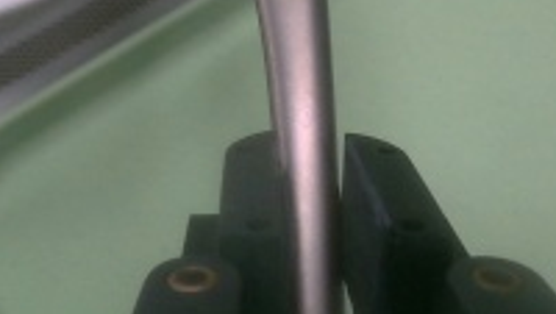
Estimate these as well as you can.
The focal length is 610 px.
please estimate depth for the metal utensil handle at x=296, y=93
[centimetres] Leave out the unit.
9.8
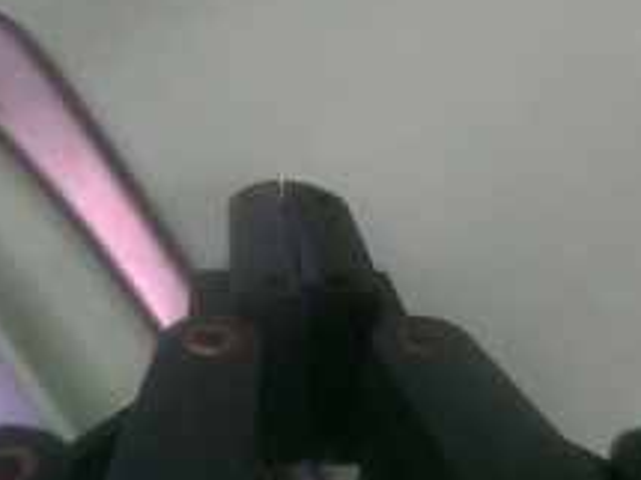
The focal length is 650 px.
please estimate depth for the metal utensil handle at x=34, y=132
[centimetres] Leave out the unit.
10.7
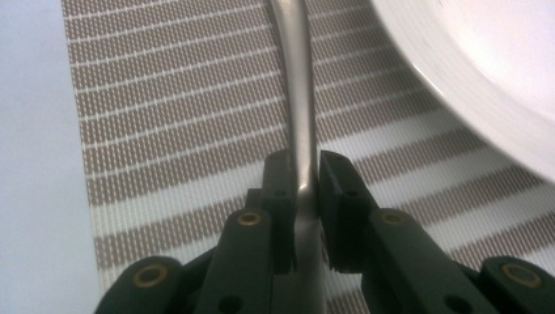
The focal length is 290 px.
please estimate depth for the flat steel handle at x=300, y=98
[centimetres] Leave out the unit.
11.4
